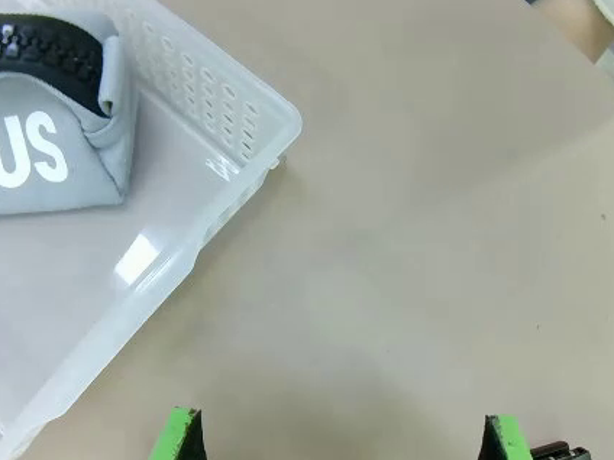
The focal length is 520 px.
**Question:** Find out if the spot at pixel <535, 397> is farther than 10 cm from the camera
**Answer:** Yes.

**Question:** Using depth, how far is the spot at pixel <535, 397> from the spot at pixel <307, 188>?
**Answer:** 17.0 cm.

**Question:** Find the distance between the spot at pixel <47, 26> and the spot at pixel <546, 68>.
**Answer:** 29.1 cm.

